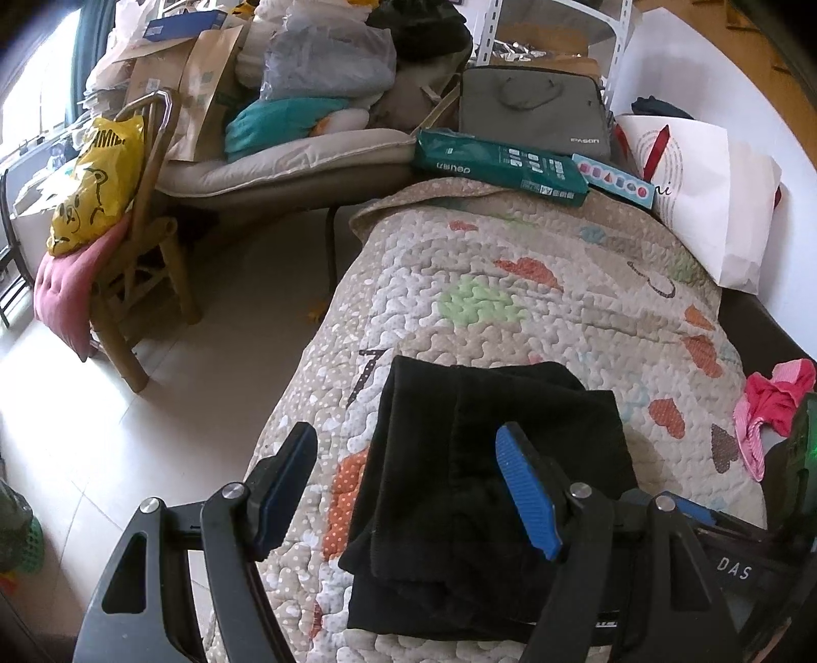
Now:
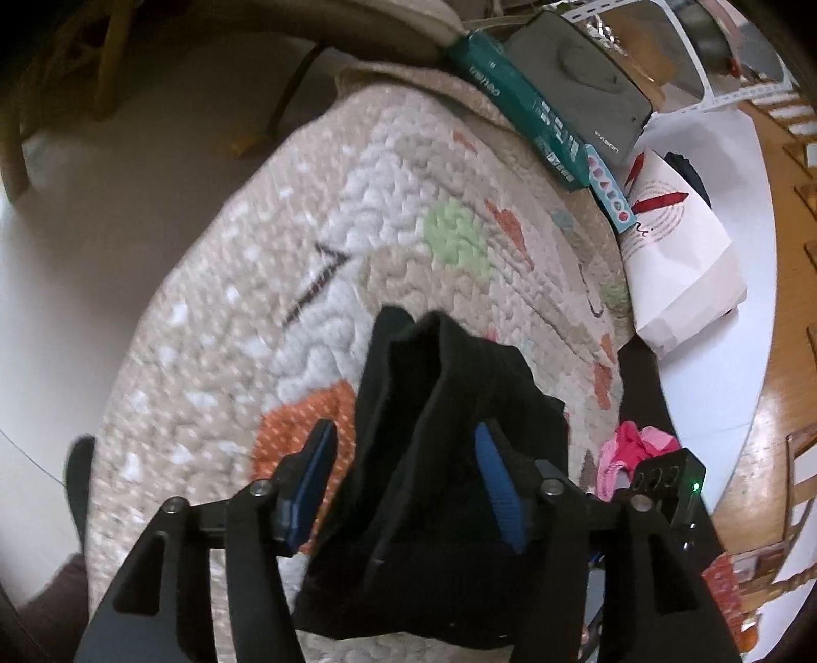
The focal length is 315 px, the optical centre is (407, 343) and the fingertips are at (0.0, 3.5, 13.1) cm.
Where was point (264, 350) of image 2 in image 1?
[335, 424]
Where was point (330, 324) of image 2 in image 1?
[378, 396]
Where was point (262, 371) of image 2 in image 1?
[335, 437]
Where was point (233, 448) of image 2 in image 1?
[319, 487]
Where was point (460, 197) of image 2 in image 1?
[469, 271]
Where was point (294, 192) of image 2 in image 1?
[340, 325]
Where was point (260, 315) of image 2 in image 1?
[331, 405]
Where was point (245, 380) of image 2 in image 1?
[326, 445]
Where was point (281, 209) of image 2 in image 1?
[334, 340]
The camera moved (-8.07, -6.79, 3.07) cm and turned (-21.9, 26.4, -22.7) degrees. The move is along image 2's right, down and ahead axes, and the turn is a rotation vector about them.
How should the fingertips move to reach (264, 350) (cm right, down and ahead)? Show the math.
In image 1: (335, 424)
Lens distortion: small
With the camera's turn undone = (335, 424) rotated by (21.9, -26.4, 22.7) degrees = (144, 230)
Disparity in x = 144 - 264 = -120 px
Pixels from centre = 144 - 407 = -263 px
Depth = (focal length · move right - pixels from centre · move ahead) / disparity = (315 · (-8.07) - (-263) · 3.07) / (-120) = (-2542.05 - (-807.41)) / (-120) = -1734.64 / (-120) = 14.5 cm
Right of the camera ≈ -7.1 cm
Down from the camera ≈ 0.3 cm
Offset = (right, down, depth) - fingertips = (-7.1, 0.3, 14.5) - (0.0, 3.5, 13.1) = (-7.1, -3.2, 1.4) cm
Is that point where the fingertips would close? no
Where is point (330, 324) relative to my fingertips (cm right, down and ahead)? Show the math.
In image 1: (378, 396)
Lens distortion: small
With the camera's turn undone = (378, 396) rotated by (21.9, -26.4, 22.7) degrees = (216, 221)
Disparity in x = 216 - 330 = -114 px
Pixels from centre = 216 - 407 = -191 px
Depth = (focal length · move right - pixels from centre · move ahead) / disparity = (315 · (-8.07) - (-191) · 3.07) / (-114) = (-2542.05 - (-586.37)) / (-114) = -1955.68 / (-114) = 17.2 cm
Right of the camera = (x - centre x) · depth / focal length = (330 - 407) · 17.2 / 315 = -4.2 cm
Down from the camera = (y - centre y) · depth / focal length = (324 - 343) · 17.2 / 315 = -1.0 cm
Offset = (right, down, depth) - fingertips = (-4.2, -1.0, 17.2) - (0.0, 3.5, 13.1) = (-4.2, -4.5, 4.1) cm
Is that point where the fingertips would close? no
